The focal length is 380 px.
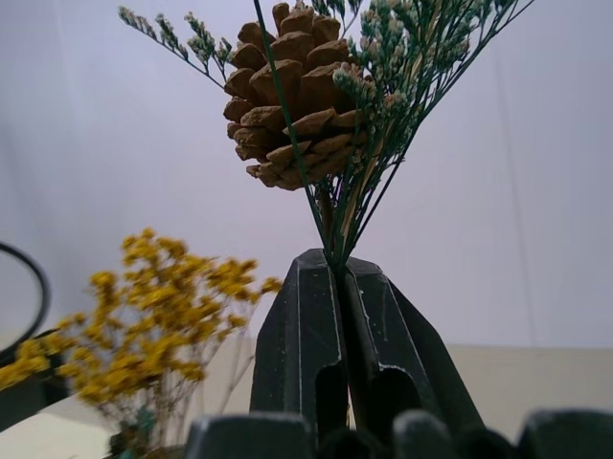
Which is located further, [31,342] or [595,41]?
[595,41]

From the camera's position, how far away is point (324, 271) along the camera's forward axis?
80mm

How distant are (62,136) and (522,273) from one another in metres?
1.103

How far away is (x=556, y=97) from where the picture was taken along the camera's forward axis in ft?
1.780

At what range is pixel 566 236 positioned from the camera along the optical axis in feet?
1.833

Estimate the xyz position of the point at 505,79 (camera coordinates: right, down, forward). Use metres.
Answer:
(0.308, -0.227, 0.570)

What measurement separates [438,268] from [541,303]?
0.530ft

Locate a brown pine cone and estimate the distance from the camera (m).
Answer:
[293,95], 0.093 m

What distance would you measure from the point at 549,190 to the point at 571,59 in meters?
0.186

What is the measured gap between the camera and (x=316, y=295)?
71mm

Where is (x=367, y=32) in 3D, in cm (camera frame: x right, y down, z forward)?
(1.6, -4.8, 9.2)

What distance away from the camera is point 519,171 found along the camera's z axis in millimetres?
578

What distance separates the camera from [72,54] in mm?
939

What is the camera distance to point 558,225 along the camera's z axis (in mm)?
562

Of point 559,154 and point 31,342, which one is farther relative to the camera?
point 559,154

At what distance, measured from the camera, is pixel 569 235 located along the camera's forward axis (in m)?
0.556

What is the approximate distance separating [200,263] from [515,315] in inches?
21.75

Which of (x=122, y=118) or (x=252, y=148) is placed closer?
(x=252, y=148)
